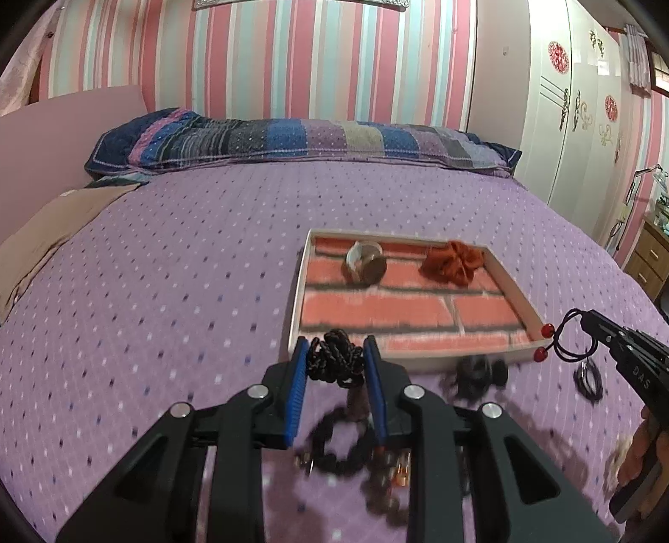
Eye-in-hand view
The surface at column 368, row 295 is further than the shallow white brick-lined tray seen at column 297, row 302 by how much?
about 6 cm

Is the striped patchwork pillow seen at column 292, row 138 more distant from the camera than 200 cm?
nope

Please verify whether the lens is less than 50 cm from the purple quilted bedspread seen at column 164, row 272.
yep

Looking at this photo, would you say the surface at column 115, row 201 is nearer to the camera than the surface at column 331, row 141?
yep

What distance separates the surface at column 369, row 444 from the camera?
about 18 cm

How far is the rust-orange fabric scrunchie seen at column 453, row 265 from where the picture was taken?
about 37 cm

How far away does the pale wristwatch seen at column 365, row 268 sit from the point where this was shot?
about 35 cm

